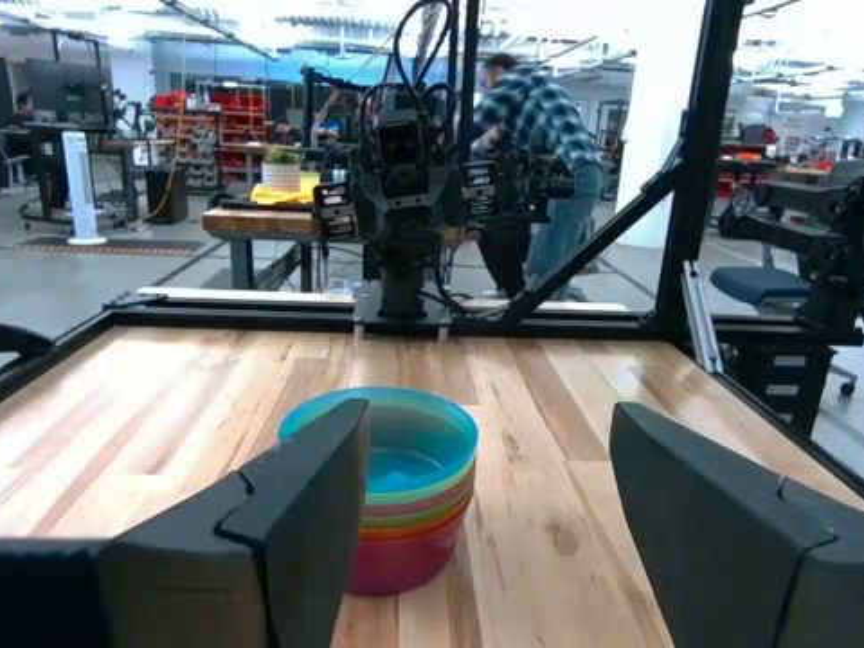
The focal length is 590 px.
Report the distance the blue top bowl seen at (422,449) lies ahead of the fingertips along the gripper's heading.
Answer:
24.3 centimeters
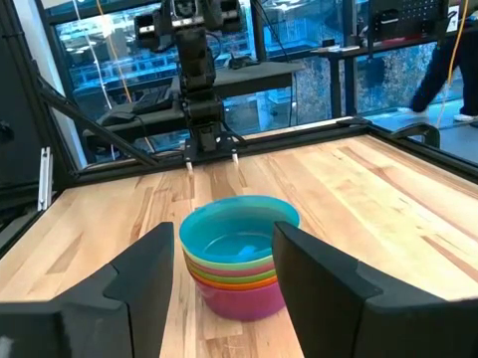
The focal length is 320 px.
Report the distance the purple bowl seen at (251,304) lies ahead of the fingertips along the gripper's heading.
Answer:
13.6 centimeters
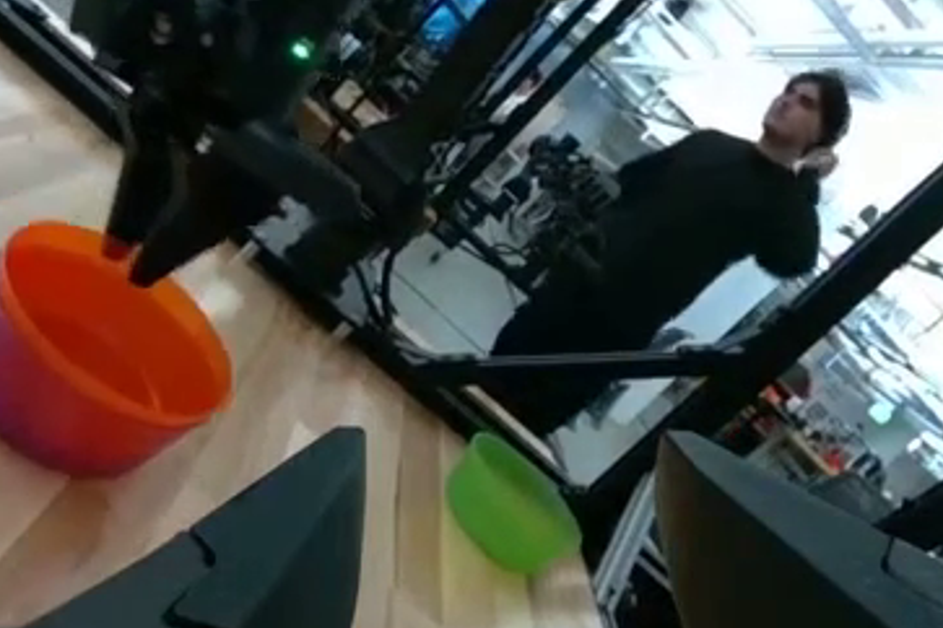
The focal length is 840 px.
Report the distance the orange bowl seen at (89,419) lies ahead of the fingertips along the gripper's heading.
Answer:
20.8 centimeters
